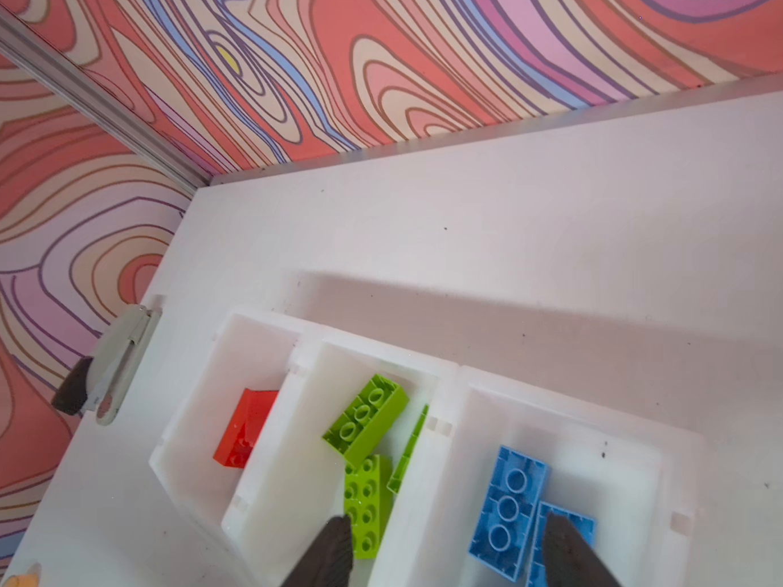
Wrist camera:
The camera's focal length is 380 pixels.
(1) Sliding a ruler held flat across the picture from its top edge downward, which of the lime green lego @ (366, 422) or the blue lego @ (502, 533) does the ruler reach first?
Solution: the lime green lego
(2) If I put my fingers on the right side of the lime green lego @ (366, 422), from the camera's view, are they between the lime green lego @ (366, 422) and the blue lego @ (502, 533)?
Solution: yes
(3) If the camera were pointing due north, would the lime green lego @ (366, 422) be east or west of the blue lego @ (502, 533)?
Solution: west
